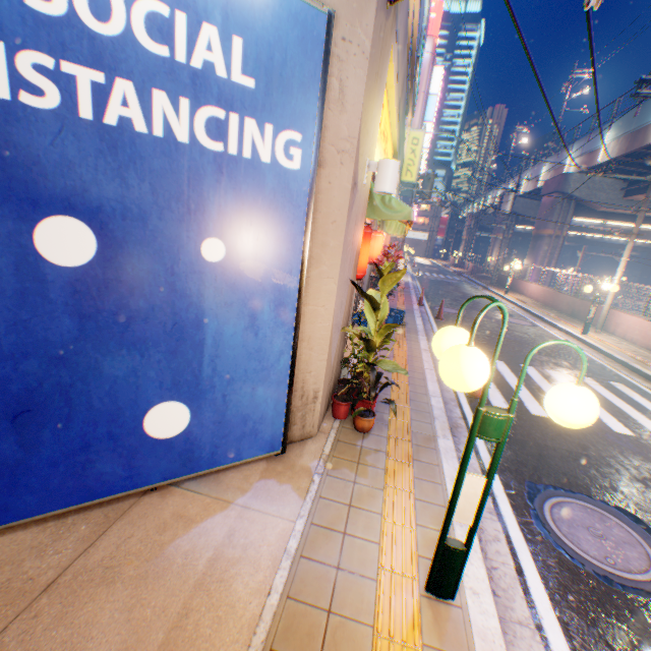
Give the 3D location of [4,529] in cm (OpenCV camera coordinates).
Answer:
(-265, 169, 269)

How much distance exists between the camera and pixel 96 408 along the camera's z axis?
2691mm

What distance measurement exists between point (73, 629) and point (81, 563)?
0.48 metres

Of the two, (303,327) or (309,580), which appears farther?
(303,327)

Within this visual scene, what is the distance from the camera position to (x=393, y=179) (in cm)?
429

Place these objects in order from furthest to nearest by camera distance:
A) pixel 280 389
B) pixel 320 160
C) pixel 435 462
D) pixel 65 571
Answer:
pixel 435 462, pixel 280 389, pixel 320 160, pixel 65 571

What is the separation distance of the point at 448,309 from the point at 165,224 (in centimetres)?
1534

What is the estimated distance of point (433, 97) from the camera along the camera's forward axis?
4584cm

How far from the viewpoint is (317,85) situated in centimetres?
285

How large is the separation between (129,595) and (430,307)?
15402 mm

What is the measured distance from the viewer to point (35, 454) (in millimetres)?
2559

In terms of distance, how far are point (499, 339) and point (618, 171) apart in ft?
101

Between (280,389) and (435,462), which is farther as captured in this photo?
(435,462)

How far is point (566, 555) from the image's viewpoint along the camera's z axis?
3385 millimetres

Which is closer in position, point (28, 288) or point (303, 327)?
point (28, 288)

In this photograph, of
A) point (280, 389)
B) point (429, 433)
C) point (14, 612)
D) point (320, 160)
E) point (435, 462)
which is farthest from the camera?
point (429, 433)

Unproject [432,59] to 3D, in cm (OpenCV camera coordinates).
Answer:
(1455, -3606, 4412)

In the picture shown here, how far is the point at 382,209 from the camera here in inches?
210

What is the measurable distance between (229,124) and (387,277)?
98.5 inches

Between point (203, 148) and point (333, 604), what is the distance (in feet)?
11.9

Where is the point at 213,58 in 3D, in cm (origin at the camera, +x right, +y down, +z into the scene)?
(-83, -197, 240)

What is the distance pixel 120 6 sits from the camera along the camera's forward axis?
6.78 feet

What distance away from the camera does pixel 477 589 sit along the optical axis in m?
2.71
